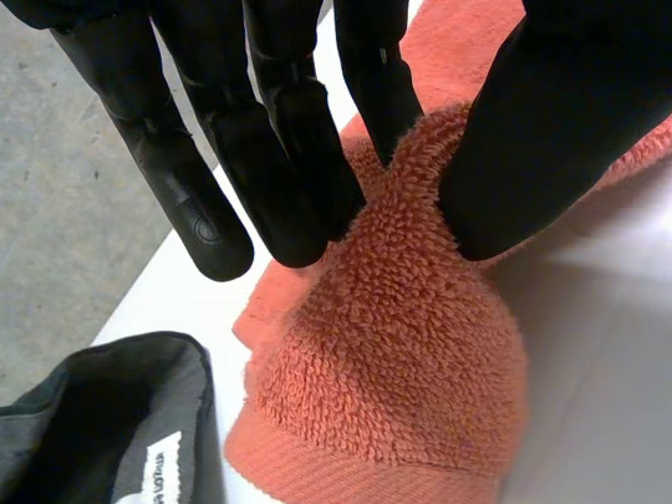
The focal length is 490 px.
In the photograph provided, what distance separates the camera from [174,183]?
0.118 metres

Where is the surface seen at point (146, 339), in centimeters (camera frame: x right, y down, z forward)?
(-10.5, 4.8, 27.1)

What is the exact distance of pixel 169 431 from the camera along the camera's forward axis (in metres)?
0.231

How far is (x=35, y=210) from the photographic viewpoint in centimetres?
52.6

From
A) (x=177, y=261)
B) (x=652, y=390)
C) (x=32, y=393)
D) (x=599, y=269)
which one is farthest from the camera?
(x=177, y=261)

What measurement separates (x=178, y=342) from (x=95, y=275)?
331 millimetres

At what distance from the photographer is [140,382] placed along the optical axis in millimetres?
279

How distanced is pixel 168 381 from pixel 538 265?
0.218 m

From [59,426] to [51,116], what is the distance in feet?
1.350

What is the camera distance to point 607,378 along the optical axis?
4.61 inches

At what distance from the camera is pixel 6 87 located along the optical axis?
1.639ft

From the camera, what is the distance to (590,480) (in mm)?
106

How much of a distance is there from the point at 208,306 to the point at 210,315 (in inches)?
0.54

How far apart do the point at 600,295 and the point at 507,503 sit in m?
0.061

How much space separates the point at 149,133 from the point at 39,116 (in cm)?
48.8

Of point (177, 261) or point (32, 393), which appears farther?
point (177, 261)

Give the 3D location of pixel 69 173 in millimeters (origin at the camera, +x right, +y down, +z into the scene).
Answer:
(-286, -84, 535)

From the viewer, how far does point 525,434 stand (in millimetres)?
121

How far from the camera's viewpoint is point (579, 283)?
0.451 feet

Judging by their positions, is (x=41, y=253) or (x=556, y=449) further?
(x=41, y=253)

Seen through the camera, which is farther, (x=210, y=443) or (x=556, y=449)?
(x=210, y=443)

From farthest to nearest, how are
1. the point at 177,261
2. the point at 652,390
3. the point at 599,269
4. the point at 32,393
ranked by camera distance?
the point at 177,261 > the point at 32,393 > the point at 599,269 > the point at 652,390

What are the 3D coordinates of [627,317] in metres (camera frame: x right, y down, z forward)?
(0.076, 0.017, 0.123)
